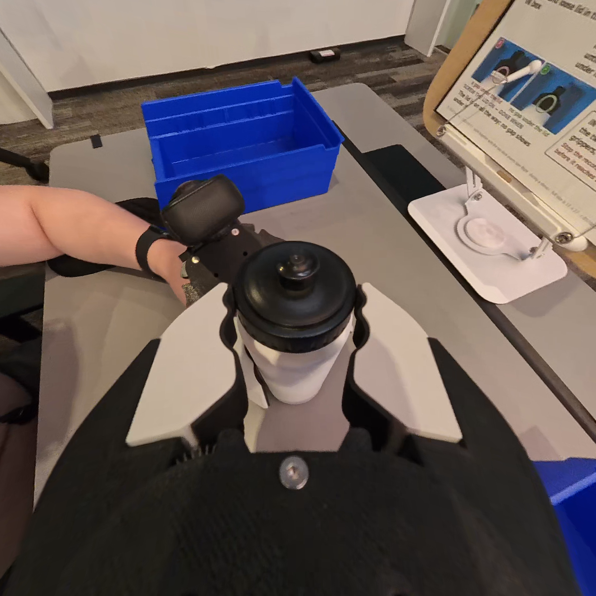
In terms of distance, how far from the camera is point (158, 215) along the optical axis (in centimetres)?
41.9

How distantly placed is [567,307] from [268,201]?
48.4 centimetres

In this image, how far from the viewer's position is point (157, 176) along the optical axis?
1.262 ft

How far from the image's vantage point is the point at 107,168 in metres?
0.50

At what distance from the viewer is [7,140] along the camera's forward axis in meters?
1.76

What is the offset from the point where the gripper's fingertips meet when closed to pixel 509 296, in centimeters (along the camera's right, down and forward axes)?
(31.2, 0.4, 22.1)

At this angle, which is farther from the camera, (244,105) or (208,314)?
(244,105)

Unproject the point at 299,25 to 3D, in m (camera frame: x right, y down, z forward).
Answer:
(0.012, -2.416, 2.221)

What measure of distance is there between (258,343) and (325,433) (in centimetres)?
20.5

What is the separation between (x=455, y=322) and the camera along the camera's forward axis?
35.0 cm

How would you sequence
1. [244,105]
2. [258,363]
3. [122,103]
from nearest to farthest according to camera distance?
[258,363]
[244,105]
[122,103]

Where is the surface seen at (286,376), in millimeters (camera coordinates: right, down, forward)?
(-7, 52, 165)

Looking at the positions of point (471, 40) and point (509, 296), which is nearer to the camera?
point (471, 40)

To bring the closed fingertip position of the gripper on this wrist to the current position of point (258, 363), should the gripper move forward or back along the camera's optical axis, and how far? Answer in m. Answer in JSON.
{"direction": "forward", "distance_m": 0.019}

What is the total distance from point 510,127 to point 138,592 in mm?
419

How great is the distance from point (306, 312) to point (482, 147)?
33.2 cm

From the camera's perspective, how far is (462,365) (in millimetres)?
323

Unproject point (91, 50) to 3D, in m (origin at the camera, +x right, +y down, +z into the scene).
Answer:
(-1.548, -1.854, 1.871)

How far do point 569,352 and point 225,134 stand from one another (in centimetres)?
65.9

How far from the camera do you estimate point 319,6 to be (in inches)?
85.51

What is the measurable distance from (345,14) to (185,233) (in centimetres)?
337.0

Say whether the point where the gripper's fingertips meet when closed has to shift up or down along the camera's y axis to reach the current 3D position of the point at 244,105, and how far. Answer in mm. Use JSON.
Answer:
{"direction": "up", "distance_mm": 353}

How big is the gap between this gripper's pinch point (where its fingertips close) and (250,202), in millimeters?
328

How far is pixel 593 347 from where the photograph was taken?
0.34m

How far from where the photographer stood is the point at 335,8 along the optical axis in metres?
2.22

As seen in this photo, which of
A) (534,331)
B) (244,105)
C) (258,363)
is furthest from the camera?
(244,105)

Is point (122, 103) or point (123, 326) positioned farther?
point (122, 103)
